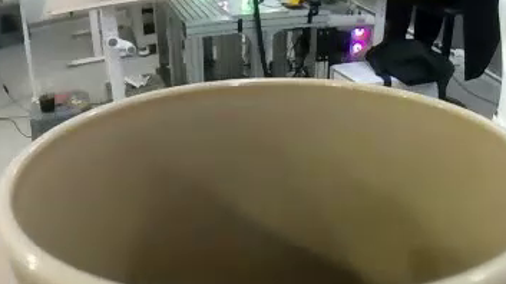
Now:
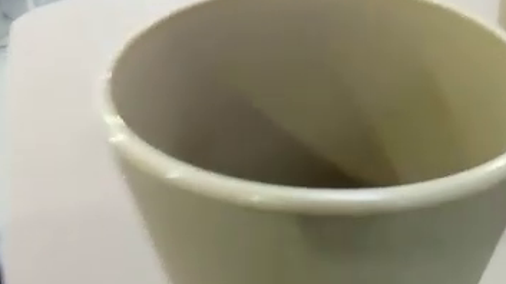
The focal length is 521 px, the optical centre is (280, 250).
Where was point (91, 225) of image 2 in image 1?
out of view
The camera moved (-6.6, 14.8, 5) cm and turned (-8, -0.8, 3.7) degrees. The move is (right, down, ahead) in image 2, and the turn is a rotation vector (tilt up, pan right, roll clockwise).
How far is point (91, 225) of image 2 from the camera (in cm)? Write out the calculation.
In image 1: out of view, so can't triangulate
Estimated depth ≈ 28.8 cm
